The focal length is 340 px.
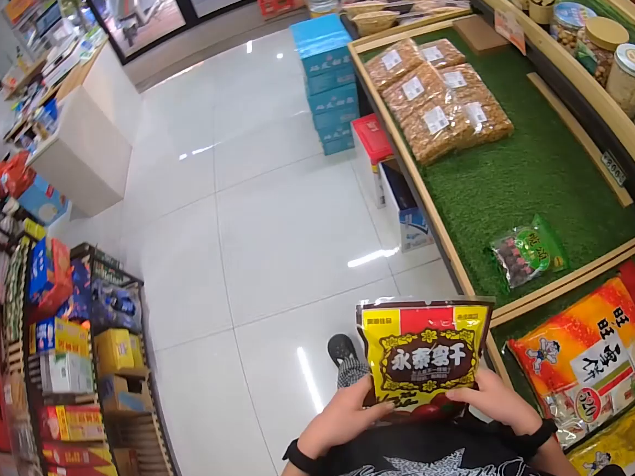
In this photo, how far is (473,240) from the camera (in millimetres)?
821

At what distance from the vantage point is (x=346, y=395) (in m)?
0.39

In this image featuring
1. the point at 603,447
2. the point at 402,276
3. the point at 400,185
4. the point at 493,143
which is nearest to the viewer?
the point at 603,447

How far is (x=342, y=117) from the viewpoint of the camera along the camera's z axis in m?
1.59

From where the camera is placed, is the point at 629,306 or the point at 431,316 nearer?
the point at 431,316

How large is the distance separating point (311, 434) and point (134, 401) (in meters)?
1.45

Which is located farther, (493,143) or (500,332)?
(493,143)

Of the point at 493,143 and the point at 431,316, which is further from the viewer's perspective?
the point at 493,143

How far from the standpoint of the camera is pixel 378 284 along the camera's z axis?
1.55 metres

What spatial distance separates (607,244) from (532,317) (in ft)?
1.02

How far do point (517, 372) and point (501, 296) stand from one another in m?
0.20

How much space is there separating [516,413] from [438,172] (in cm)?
74.8

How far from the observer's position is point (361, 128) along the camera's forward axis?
136.0 cm

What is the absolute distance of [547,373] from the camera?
579 millimetres

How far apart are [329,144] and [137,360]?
59.93 inches

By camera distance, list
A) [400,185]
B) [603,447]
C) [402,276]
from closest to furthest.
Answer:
[603,447] → [400,185] → [402,276]

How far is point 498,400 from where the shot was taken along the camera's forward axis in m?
0.33

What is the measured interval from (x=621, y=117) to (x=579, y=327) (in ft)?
1.60

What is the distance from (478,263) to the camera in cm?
79.3

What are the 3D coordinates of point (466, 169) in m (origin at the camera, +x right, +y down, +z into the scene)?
(0.430, -0.206, 0.899)

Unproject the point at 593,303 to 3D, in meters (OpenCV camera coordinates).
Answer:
(0.643, 0.162, 0.587)

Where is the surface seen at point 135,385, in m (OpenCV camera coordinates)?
(-0.948, 0.699, 1.375)

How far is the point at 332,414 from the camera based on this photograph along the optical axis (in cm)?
36.9
